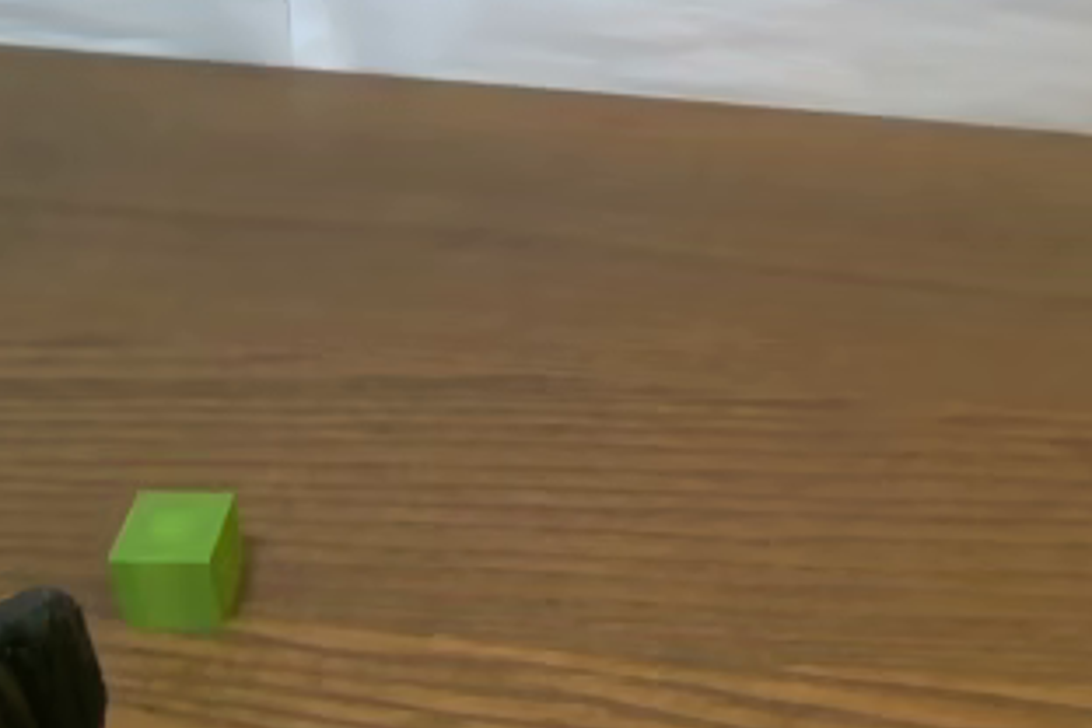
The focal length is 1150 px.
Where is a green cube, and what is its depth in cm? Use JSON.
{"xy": [180, 554], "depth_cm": 30.0}
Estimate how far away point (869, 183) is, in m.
0.566
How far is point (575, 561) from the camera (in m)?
0.340
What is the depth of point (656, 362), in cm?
42.9
